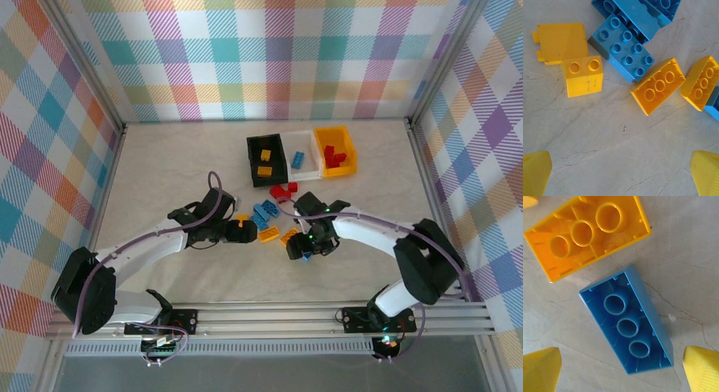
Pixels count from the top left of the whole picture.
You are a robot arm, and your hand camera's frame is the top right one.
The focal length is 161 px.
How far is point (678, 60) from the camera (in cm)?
20.6
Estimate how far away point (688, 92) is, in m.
0.187
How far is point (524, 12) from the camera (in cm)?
13.6
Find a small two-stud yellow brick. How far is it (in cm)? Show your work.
Pixel: (581, 75)
Edge pixels: (566, 78), (603, 72)
Size in pixels = sqrt((603 - 566)^2 + (78 - 72)^2) = 37 px
Physical size: about 3.1 cm
Distance = focal length * physical size / size in pixels = 161 * 3.1 / 37 = 13.5 cm
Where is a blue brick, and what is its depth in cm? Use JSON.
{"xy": [623, 51], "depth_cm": 15.4}
